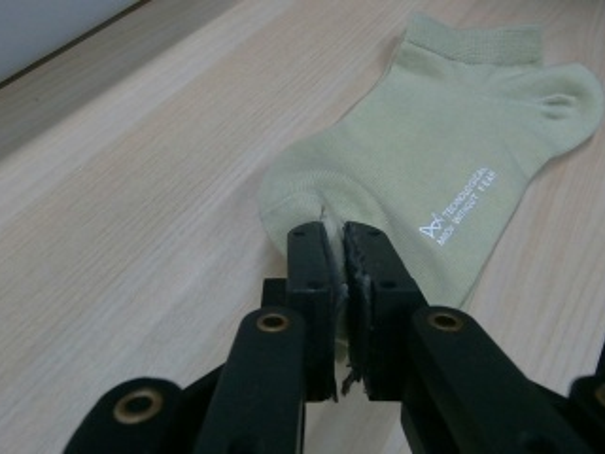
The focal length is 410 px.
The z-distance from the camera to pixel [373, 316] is 75 mm.
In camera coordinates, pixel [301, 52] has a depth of 200 mm.
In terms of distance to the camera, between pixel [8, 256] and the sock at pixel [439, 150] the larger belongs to the sock at pixel [439, 150].
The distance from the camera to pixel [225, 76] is 186 mm.
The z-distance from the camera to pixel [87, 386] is 120 mm.
